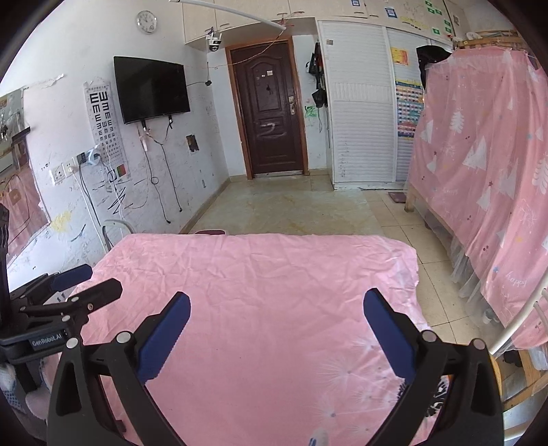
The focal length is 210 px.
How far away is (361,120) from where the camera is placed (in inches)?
73.34

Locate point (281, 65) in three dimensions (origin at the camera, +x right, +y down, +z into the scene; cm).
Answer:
(8.4, -220.6, 210.5)

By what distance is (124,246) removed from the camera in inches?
15.37

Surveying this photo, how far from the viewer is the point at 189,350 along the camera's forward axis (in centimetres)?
18.8

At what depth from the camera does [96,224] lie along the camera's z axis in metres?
0.90

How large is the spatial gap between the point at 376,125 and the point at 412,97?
62.4cm

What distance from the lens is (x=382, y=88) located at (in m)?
1.61

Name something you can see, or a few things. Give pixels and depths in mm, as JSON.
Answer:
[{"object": "tiled floor", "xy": [291, 205], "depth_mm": 2157}, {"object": "dark door", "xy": [270, 113], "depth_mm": 2519}, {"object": "white slatted wardrobe", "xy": [360, 120], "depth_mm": 1864}]

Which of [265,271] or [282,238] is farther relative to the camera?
[282,238]

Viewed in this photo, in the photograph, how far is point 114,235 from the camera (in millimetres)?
1021

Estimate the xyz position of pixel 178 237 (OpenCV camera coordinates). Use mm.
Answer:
(-193, 6, 390)

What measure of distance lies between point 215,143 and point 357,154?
179.7cm

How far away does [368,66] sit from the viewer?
1.49m

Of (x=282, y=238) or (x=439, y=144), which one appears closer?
(x=282, y=238)

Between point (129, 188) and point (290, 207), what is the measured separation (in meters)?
1.50

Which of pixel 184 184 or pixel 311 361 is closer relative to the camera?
pixel 311 361

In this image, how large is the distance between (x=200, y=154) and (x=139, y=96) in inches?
44.61

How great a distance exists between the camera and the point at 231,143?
9.002 ft
